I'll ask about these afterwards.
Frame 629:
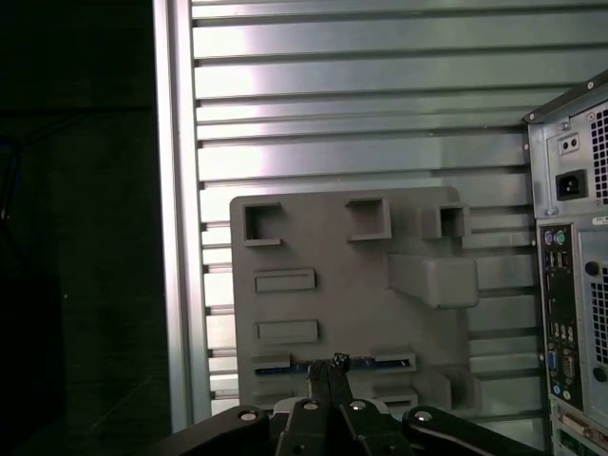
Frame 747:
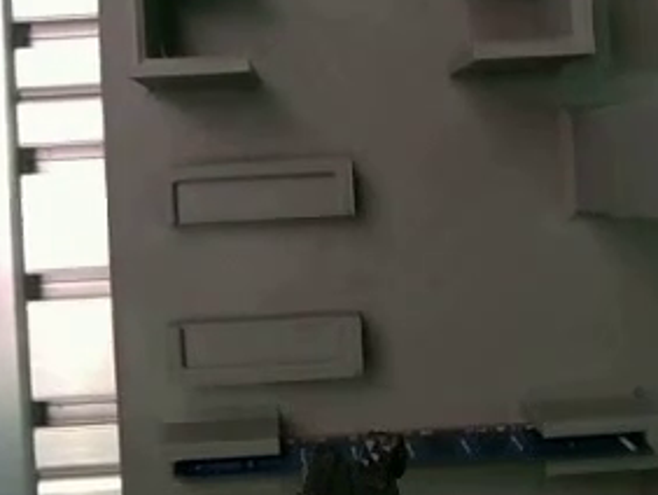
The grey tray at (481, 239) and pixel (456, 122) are 37 mm apart.
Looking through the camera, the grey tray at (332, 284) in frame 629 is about 350 mm away.
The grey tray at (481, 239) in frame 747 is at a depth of 289 mm.
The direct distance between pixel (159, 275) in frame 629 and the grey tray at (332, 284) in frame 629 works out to 940 mm.
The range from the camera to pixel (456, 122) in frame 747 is 285 mm.
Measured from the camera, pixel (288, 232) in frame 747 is 285 mm away.
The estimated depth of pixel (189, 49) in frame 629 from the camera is 359 mm.
